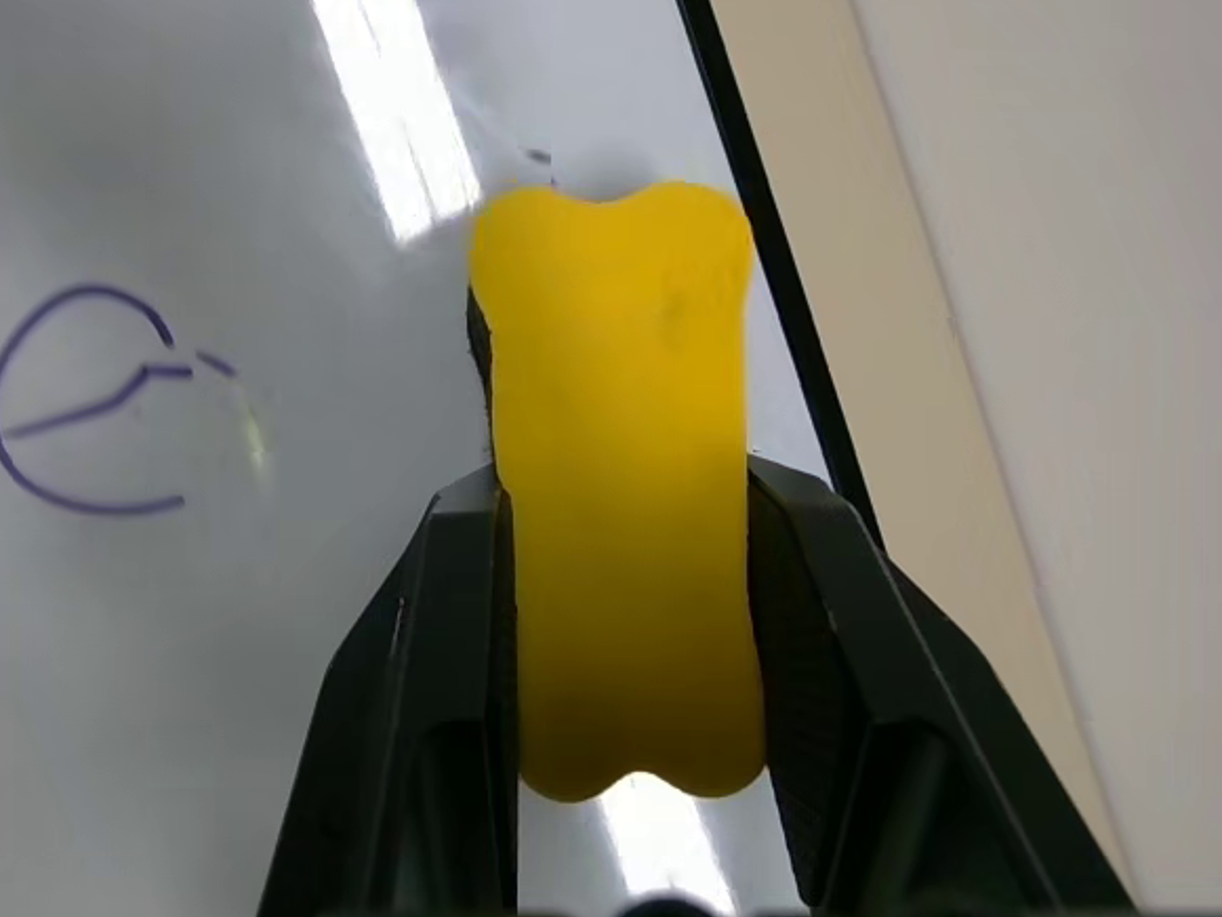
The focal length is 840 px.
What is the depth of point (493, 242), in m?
0.094
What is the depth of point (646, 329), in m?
0.092
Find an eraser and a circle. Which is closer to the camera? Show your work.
Eraser: pixel (615, 526), depth ≈ 8.7 cm
Circle: pixel (91, 409), depth ≈ 11.0 cm
Depths: 8.7 < 11.0
Closer to the camera: eraser
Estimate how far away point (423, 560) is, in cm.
7.5
